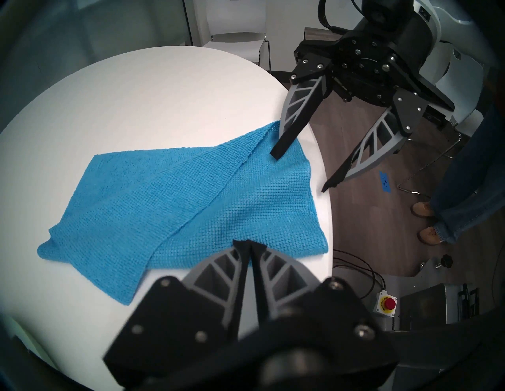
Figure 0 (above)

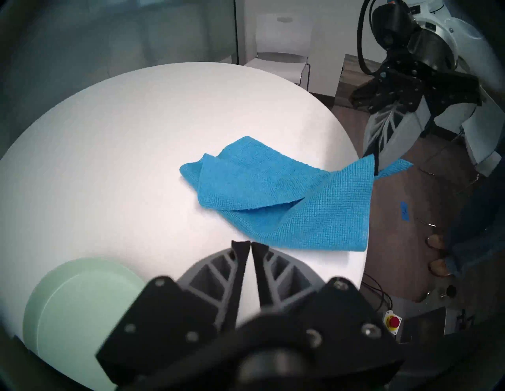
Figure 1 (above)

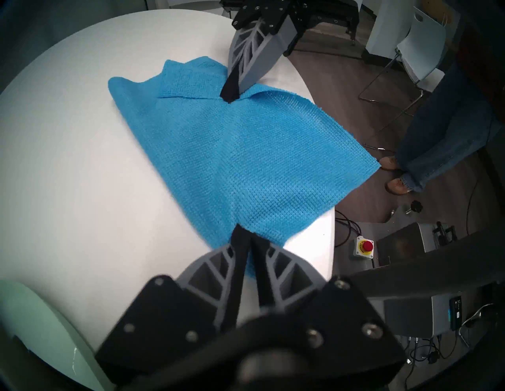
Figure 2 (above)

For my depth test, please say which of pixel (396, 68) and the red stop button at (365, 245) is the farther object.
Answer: pixel (396, 68)
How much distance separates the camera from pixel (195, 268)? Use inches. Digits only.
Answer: 3.4
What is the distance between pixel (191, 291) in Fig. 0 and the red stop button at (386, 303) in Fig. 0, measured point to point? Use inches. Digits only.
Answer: 30.9
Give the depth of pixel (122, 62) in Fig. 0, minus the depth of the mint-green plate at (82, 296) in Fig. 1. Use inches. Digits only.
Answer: 10.0
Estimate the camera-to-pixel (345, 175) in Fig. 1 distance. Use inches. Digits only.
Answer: 6.2
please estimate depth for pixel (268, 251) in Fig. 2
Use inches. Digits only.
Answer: 4.0
